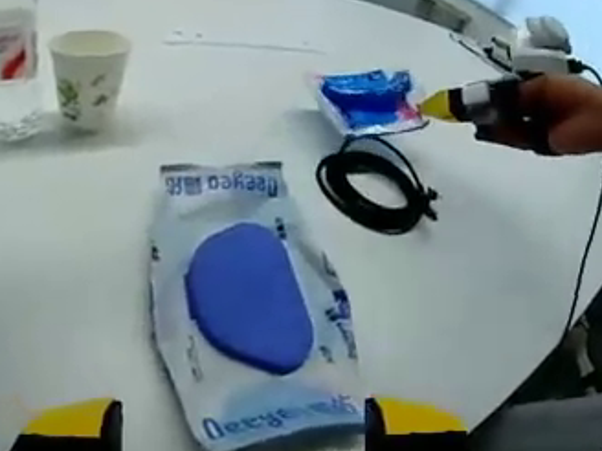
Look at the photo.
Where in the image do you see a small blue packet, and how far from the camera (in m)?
366,96, 0.396 m
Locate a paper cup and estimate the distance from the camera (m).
87,77, 0.260 m
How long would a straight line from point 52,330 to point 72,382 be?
They're about 0.034 m apart.
